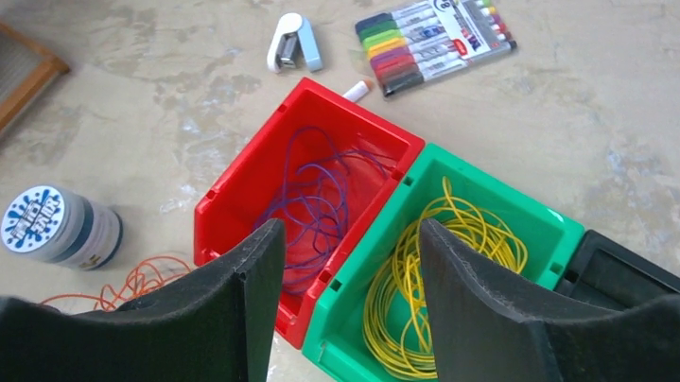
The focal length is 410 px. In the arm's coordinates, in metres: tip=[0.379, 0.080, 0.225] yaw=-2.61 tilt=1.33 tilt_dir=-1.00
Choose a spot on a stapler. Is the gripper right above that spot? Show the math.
Stapler: pixel (293, 38)
Spot straight below the gripper: (394, 305)
Gap right in the picture ≈ -0.093 m
Gap up in the picture ≈ 0.274 m
Picture right, in the arm's axes = (cos(yaw), sin(yaw)) = (cos(-2.61), sin(-2.61)) = (-0.862, -0.507)
Picture up, in the arm's axes = (-sin(yaw), cos(yaw)) = (0.507, -0.862)
Move = gap right × picture right + gap up × picture up = -0.093 × (-0.862, -0.507) + 0.274 × (0.507, -0.862) = (0.219, -0.189) m
Target = tip + move = (0.379, 0.080) + (0.219, -0.189) = (0.598, -0.109) m
Length of the move = √(0.219² + (-0.189)²) = 0.289 m
Lined up (within 0.02 m)? 0.289 ≥ 0.02, so no
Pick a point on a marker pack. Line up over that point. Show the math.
Marker pack: pixel (441, 35)
Spot straight below the gripper: (394, 305)
Gap right in the picture ≈ 0.061 m
Gap up in the picture ≈ 0.263 m
Picture right, in the arm's axes = (cos(yaw), sin(yaw)) = (cos(-2.61), sin(-2.61)) = (-0.862, -0.507)
Picture up, in the arm's axes = (-sin(yaw), cos(yaw)) = (0.507, -0.862)
Move = gap right × picture right + gap up × picture up = 0.061 × (-0.862, -0.507) + 0.263 × (0.507, -0.862) = (0.081, -0.258) m
Target = tip + move = (0.379, 0.080) + (0.081, -0.258) = (0.460, -0.178) m
Length of the move = √(0.081² + (-0.258)²) = 0.270 m
Lined up already (within 0.02 m)? 0.270 ≥ 0.02, so no
